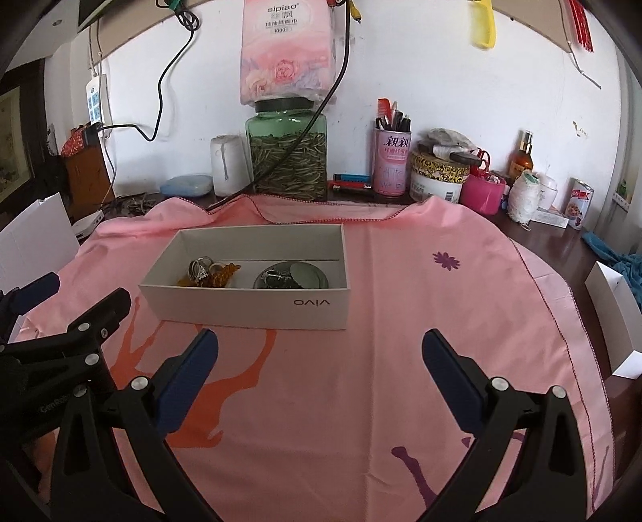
Looking at this photo, is the white box @ (249, 305) or the point at (387, 228) farther from where the picture was taken?
The point at (387, 228)

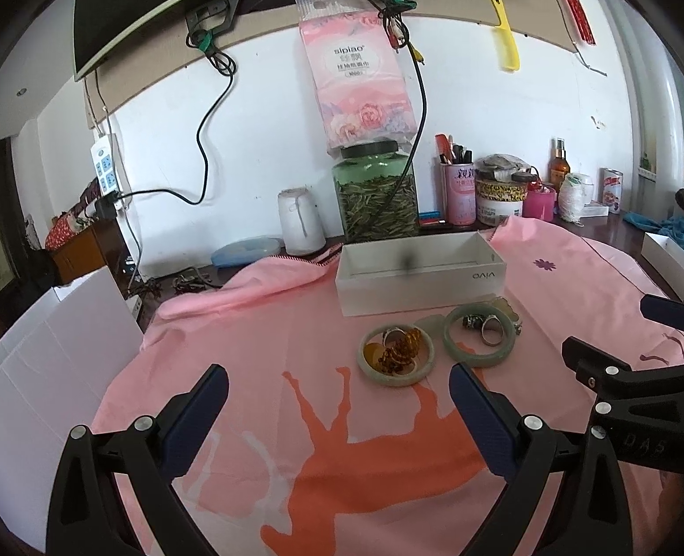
Looking at this photo, is the open white vivo box @ (420, 276) or the point at (318, 227) farther from where the picture was taken?
The point at (318, 227)

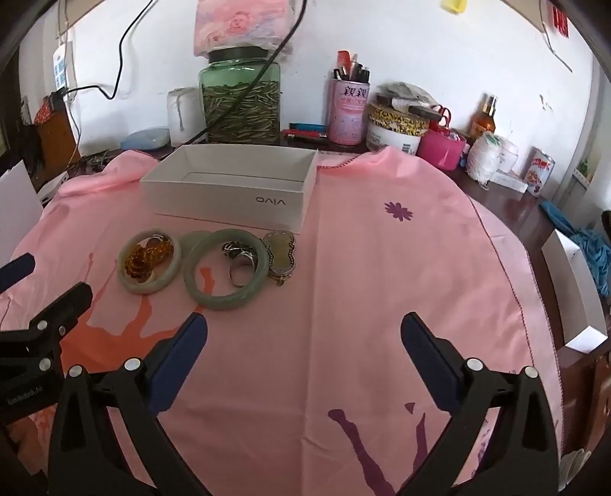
Looking at this photo, is the silver-framed jade pendant @ (282, 256) or the pink pen tin @ (348, 111) farther from where the picture was taken?
The pink pen tin

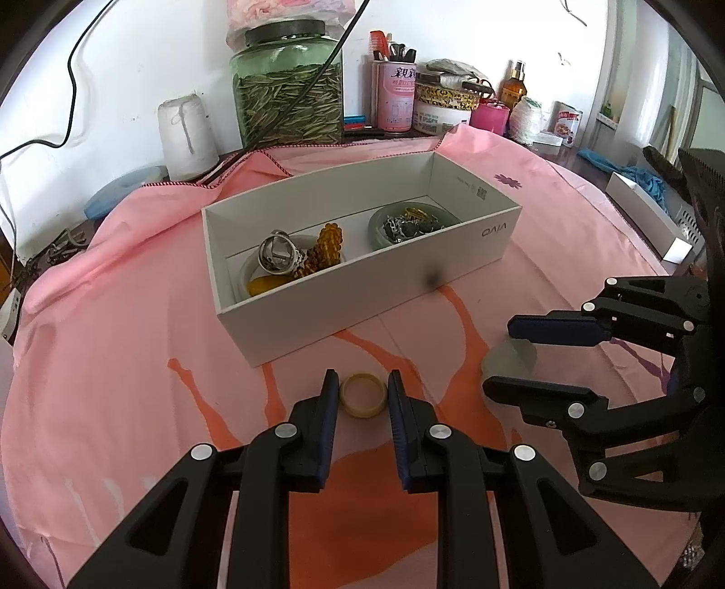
Looking at this photo, is the pink tin @ (394, 95) or the white vivo box @ (363, 313) farther from where the picture was taken?
The pink tin

